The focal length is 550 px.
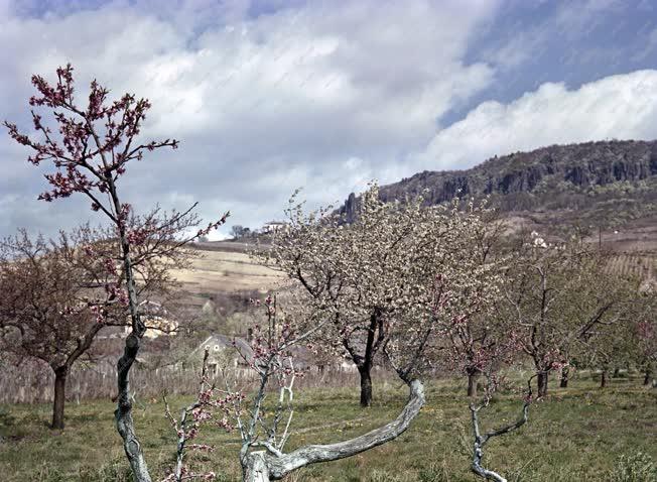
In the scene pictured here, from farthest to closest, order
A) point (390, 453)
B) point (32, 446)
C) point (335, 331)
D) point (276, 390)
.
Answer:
point (276, 390) → point (335, 331) → point (32, 446) → point (390, 453)

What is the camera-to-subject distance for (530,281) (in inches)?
1208

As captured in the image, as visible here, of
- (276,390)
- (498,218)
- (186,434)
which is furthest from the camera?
(276,390)

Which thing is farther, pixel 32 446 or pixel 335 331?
pixel 335 331

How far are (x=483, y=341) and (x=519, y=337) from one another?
1332 centimetres

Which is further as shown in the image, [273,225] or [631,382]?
[631,382]

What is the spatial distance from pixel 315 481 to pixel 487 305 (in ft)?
66.4

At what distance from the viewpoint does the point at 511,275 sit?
112ft

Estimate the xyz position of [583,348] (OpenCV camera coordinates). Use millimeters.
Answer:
(13387, 5624, 29078)

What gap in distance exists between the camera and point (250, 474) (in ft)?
20.2

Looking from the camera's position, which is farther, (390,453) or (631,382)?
(631,382)

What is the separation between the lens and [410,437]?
17.7 meters

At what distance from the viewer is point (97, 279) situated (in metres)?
22.4

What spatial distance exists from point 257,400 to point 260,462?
67cm

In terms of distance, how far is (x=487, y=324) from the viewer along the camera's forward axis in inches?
1101

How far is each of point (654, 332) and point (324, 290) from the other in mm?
19415

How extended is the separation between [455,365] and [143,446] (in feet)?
45.7

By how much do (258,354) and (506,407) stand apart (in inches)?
724

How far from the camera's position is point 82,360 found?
2706 centimetres

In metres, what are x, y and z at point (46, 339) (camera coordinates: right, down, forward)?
(-11.09, 3.87, 21.84)

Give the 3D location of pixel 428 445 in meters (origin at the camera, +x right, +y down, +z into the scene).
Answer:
(2.92, 5.95, 16.17)

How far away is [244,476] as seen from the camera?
20.8ft

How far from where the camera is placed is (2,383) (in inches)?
1352
